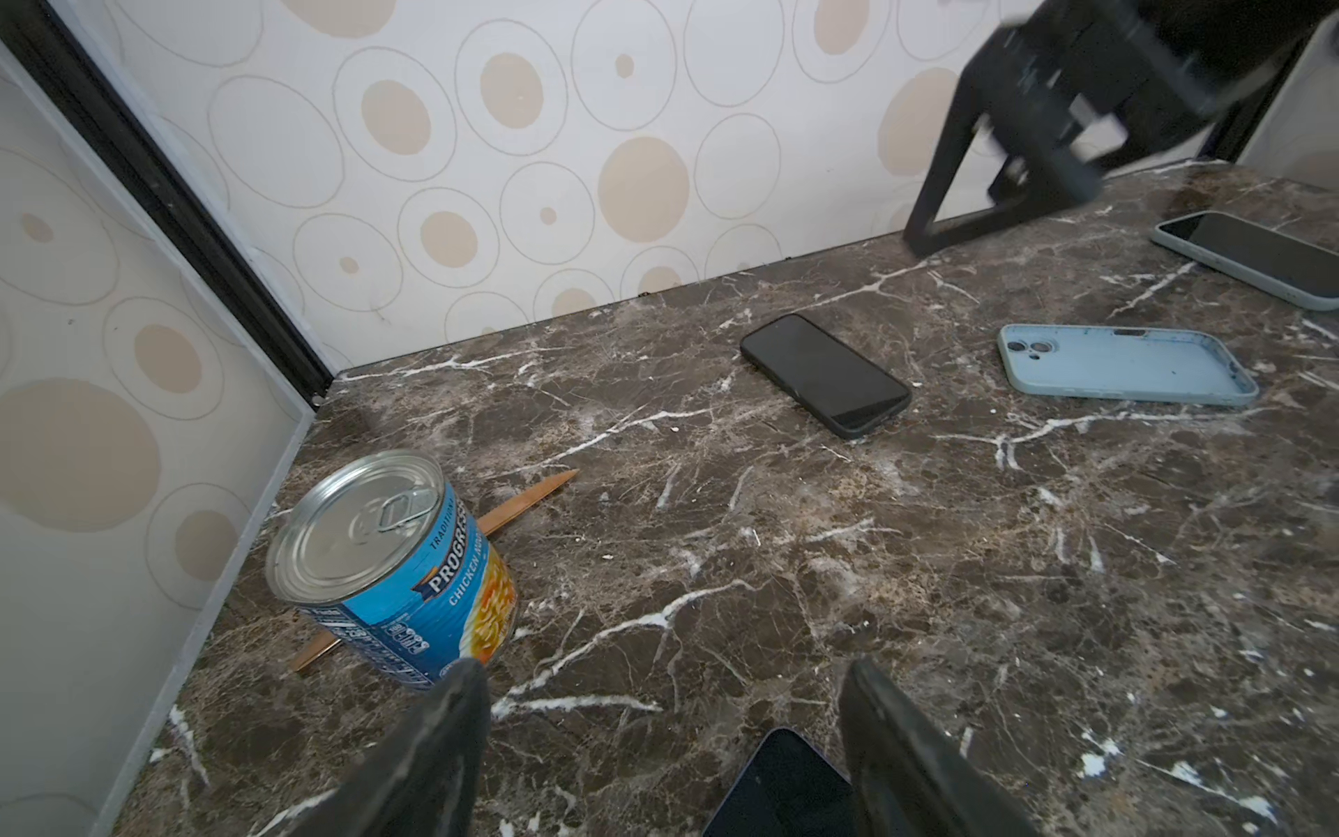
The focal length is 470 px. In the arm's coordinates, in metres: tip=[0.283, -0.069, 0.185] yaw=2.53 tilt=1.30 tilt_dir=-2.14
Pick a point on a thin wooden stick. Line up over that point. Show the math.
Thin wooden stick: at (532, 499)
Where the gripper would land: below the picture
Error right in the picture: about -0.128 m
Error up in the picture: about 0.197 m
Picture right, in the arm's axes = (cos(yaw), sin(yaw)) = (cos(2.53), sin(2.53)) = (-0.819, 0.574)
Picture up, in the arm's axes = (-sin(yaw), cos(yaw)) = (-0.574, -0.819)
Move = error right * picture right + error up * picture up = -0.128 * (-0.819, 0.574) + 0.197 * (-0.574, -0.819) = (-0.008, -0.235) m
Target = tip + move = (0.283, -0.069) + (-0.008, -0.235) = (0.275, -0.304) m
Length of the move = sqrt((-0.008)^2 + (-0.235)^2) = 0.235 m
Lined up to begin with (within 0.02 m)? 0.235 >= 0.02, so no
